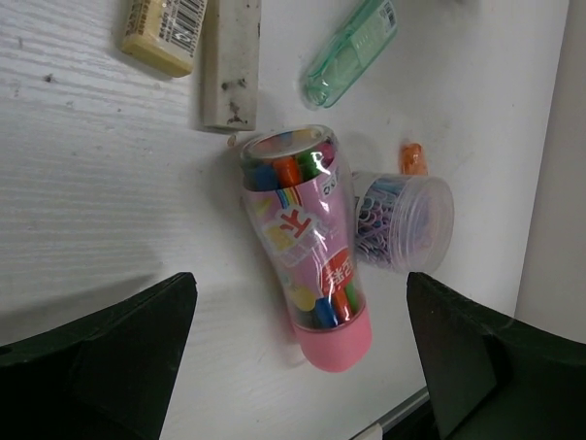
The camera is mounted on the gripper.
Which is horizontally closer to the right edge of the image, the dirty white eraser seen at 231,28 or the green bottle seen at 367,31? the green bottle
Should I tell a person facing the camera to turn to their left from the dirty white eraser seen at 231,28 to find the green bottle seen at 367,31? yes
